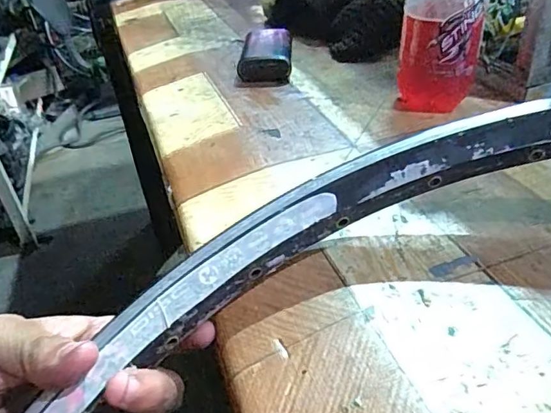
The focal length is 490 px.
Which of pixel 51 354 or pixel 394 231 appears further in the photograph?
pixel 394 231

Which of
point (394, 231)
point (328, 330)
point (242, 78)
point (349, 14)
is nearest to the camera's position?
point (328, 330)

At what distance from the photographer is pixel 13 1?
223.7 centimetres

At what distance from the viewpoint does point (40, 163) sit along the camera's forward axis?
6.969ft

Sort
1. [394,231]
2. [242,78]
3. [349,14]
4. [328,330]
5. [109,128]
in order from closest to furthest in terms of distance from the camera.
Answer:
[328,330] → [394,231] → [242,78] → [349,14] → [109,128]

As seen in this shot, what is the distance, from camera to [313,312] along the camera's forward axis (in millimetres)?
215

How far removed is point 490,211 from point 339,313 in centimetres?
10.8

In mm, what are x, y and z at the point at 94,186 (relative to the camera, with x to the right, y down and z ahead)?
(-736, -83, 2024)

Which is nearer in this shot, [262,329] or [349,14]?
[262,329]

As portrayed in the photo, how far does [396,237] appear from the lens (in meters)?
0.25

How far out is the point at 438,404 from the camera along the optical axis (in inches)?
6.77

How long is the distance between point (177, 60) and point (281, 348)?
0.38 meters

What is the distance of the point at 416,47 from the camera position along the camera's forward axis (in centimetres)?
34.6

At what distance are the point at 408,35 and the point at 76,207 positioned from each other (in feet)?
6.17

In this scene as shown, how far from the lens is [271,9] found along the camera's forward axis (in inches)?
23.34

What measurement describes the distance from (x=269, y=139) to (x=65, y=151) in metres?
2.11

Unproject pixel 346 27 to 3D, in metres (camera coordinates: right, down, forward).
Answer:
(0.070, -0.176, 0.484)

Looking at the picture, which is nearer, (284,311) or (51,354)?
(51,354)

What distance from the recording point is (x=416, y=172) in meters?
0.22

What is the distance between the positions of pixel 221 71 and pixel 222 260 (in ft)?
0.97

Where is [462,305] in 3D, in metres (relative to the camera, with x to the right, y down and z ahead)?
(0.079, 0.042, 0.208)

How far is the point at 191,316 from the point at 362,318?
0.07 metres

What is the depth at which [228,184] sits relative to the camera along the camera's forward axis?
311 mm
